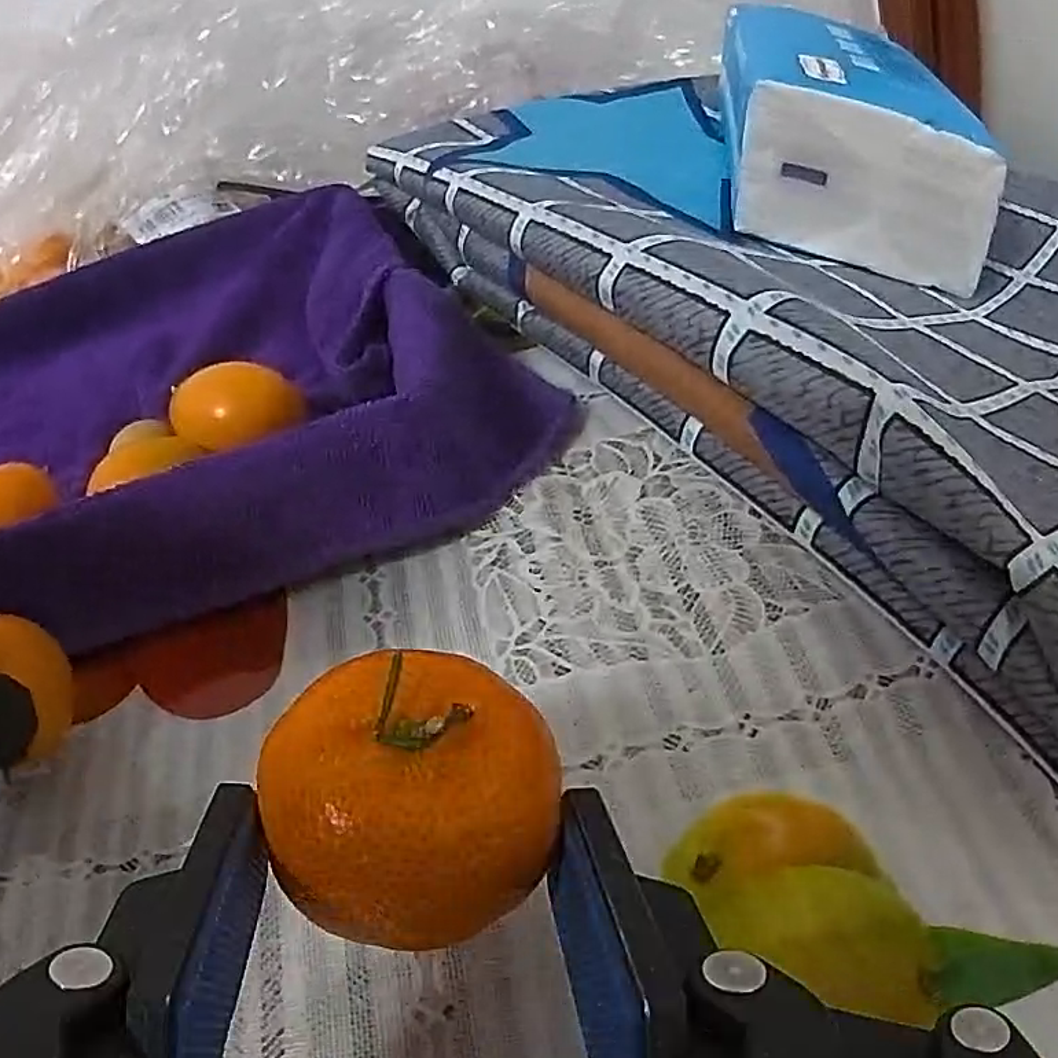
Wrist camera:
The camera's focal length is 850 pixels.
Scanning the image right to left, which of the blue-white tissue pack at pixel x=847, y=142 or the stemmed mandarin at pixel x=410, y=822 would the arm reach last?
the stemmed mandarin

Which half of a mirrored copy of this photo contains the blue-white tissue pack at pixel x=847, y=142, right or left?
left

Comparing closeness to the camera, which of these claims is accurate: the blue-white tissue pack at pixel x=847, y=142 is nearer or the stemmed mandarin at pixel x=410, y=822 is nearer?
the stemmed mandarin is nearer

Were the two exactly the same model, which would appear bigger in this gripper's view, the stemmed mandarin at pixel x=410, y=822 or the blue-white tissue pack at pixel x=847, y=142?
the stemmed mandarin

